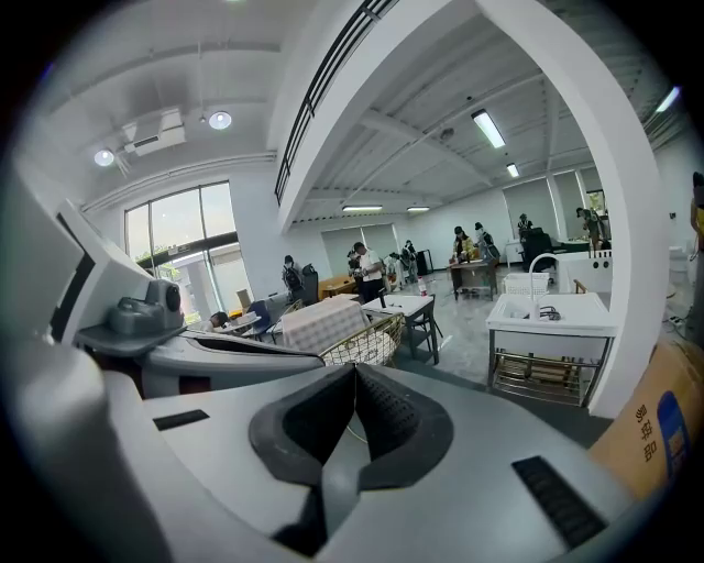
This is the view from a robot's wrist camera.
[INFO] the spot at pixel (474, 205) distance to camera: 459.0 cm
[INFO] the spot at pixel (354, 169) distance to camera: 276.7 cm
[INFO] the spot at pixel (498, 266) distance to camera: 439.7 cm
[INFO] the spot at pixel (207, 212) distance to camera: 351.7 cm
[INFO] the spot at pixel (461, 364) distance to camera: 151.2 cm
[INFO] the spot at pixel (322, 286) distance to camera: 492.4 cm
